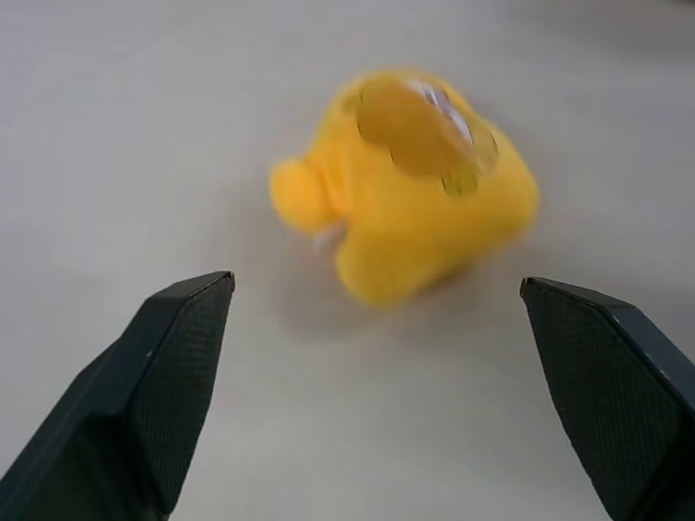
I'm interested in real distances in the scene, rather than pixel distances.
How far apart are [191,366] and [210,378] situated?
0.012 m

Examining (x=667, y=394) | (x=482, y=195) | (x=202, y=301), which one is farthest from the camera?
(x=482, y=195)

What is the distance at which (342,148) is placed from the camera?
0.543ft

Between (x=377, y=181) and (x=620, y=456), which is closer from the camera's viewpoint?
(x=620, y=456)

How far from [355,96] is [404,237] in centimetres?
6.2

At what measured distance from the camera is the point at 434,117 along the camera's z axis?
0.486ft

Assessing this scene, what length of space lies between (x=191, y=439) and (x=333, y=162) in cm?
11.8

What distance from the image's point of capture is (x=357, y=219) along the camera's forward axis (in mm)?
162

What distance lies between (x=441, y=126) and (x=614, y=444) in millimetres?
111

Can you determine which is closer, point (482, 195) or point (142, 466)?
point (142, 466)

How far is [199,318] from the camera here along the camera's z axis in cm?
8.0

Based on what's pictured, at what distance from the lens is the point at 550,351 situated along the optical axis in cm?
9.3

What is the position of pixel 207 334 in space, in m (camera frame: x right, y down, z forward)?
(-0.028, 0.015, 0.086)

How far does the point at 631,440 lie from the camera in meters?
0.066

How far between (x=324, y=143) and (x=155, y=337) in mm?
123

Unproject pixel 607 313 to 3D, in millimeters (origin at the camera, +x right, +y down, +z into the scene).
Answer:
(45, 9, 72)

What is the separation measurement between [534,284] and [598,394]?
3.2 cm

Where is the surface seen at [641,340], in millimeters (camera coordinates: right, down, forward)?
(47, 13, 67)

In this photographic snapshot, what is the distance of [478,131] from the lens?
0.158 metres

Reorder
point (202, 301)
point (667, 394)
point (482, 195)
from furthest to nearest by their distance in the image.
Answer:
point (482, 195) → point (202, 301) → point (667, 394)

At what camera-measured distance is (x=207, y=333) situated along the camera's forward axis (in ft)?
0.282

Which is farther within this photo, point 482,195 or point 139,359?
point 482,195

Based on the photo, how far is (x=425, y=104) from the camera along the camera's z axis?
0.491 feet
